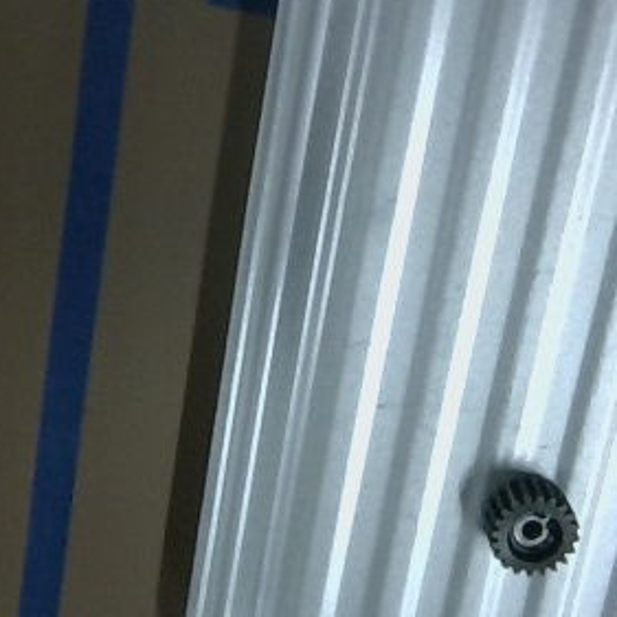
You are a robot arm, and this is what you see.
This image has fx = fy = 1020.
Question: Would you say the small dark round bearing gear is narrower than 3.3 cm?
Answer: yes

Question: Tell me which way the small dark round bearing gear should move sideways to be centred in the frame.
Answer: left

